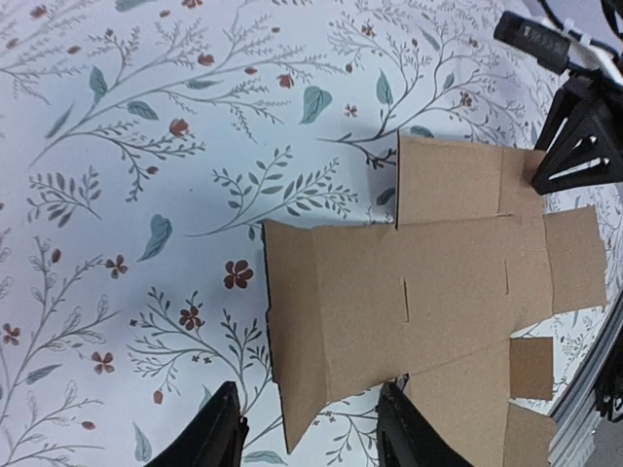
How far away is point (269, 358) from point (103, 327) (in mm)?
95

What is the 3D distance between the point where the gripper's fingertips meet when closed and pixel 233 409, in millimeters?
24

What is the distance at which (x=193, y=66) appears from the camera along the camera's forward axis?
190 millimetres

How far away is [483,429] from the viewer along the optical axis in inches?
8.44

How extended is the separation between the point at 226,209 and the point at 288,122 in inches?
2.74

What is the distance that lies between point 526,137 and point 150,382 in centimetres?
38.3

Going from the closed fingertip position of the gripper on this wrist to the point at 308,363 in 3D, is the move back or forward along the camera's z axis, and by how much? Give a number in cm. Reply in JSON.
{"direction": "forward", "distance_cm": 6.8}

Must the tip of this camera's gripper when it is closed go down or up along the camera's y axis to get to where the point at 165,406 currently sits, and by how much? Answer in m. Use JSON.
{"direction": "down", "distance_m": 0.046}

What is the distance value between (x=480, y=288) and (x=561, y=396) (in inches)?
7.82

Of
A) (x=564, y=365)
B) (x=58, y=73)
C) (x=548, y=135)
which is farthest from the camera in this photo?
(x=564, y=365)

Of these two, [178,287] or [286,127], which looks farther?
[286,127]

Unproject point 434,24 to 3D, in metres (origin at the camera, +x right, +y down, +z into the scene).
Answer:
(0.125, -0.202, 0.270)

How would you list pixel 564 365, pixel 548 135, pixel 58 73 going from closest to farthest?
pixel 58 73, pixel 548 135, pixel 564 365

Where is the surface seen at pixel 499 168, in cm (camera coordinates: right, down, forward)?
(15.4, -4.8, 23.4)

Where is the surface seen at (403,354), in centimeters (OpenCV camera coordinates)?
(6.1, 8.1, 19.7)

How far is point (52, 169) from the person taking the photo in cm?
15.4

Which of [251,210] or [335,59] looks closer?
[251,210]

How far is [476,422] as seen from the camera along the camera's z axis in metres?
0.213

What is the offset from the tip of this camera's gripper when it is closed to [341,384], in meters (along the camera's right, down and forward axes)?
(0.019, 0.039, 0.086)

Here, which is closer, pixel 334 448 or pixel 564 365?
pixel 334 448

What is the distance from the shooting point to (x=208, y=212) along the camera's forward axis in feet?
0.592

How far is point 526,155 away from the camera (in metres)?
0.226

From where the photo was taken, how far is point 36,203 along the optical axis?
0.487 feet

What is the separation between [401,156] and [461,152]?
0.054 m

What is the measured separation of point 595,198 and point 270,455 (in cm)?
46.7

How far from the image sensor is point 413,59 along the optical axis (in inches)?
9.81

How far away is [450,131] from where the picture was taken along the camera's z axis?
0.247 metres
